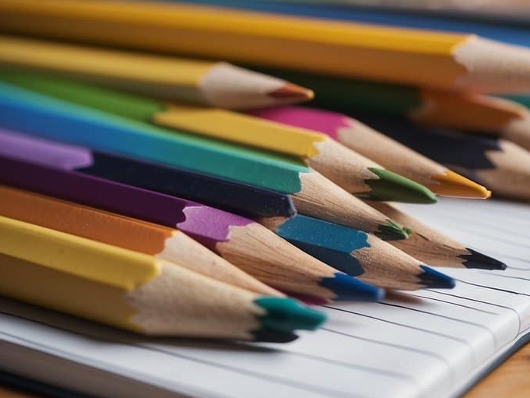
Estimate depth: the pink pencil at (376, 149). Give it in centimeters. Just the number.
18.4
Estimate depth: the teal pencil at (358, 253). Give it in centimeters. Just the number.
16.4
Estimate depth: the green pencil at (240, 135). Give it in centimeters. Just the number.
18.8
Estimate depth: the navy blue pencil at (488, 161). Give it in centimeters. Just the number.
19.4
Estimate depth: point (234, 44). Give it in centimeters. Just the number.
21.3
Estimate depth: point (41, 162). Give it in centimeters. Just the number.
18.2
